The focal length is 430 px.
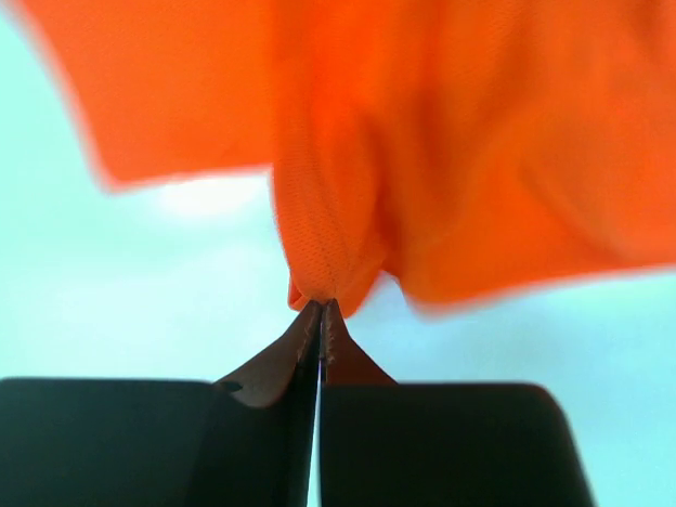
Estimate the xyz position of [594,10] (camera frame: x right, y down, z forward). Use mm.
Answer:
(94, -89, 155)

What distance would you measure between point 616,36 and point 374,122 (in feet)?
0.31

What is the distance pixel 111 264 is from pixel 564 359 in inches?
9.03

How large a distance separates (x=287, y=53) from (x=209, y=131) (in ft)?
0.14

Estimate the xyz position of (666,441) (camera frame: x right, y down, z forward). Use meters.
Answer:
(0.182, 0.104, 0.232)

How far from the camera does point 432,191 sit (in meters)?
0.18

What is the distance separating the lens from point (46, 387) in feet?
0.11

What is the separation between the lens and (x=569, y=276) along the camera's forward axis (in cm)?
19.2

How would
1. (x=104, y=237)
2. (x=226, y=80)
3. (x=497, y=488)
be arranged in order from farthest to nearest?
(x=104, y=237) → (x=226, y=80) → (x=497, y=488)

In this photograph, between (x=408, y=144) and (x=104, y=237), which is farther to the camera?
(x=104, y=237)

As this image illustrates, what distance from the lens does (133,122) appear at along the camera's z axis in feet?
0.57

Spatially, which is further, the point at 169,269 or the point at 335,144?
the point at 169,269

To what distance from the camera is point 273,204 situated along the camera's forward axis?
188 mm

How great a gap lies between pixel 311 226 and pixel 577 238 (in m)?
0.12

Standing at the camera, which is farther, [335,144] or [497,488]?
[335,144]

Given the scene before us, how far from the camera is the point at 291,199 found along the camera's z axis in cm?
17.6

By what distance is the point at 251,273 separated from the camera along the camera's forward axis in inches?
7.94

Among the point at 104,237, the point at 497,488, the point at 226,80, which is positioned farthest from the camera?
the point at 104,237

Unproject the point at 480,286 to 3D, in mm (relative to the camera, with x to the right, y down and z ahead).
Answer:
(65, 15, 192)

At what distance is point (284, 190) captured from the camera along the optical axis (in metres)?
0.18

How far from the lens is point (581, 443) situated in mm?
234

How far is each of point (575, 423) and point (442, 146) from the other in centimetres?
17.1

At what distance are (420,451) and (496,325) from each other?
193mm
